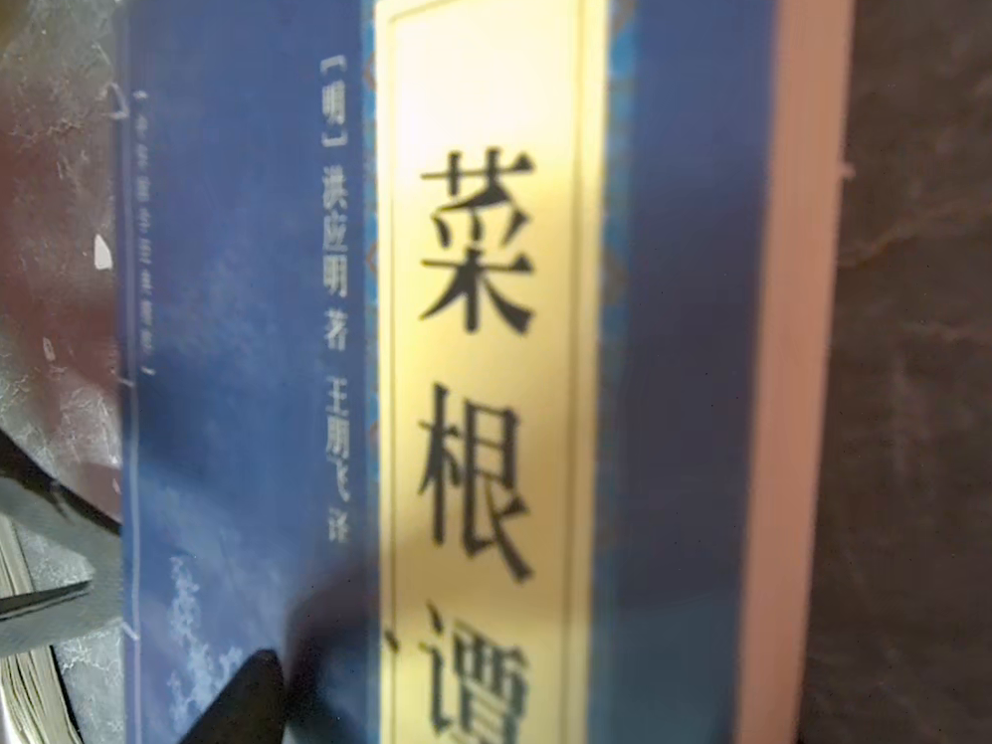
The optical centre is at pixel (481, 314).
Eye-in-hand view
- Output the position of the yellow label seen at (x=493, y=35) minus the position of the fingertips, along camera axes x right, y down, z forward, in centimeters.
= 0.2, -7.6, -2.8
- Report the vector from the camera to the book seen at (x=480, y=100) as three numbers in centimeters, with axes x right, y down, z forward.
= 0.0, -2.0, 6.8
